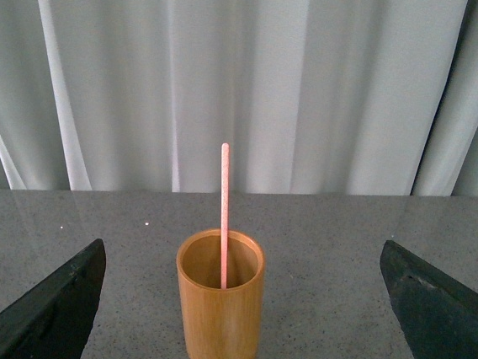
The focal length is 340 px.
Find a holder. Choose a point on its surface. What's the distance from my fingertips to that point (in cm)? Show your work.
Where the fingertips would meet: pixel (235, 249), depth ≈ 10.0 cm
Holder: pixel (221, 302), depth ≈ 28.7 cm
Ahead = object depth − fingertip depth = 28.7 − 10.0 = 18.7 cm
Right of the fingertips ≈ 0.3 cm
Down from the fingertips ≈ 8.8 cm
Total distance = √(ahead² + right² + down²) = √(18.7² + 0.3² + 8.8²) = 20.7 cm
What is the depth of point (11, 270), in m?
0.48
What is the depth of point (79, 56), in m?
0.52
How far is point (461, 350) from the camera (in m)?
0.07
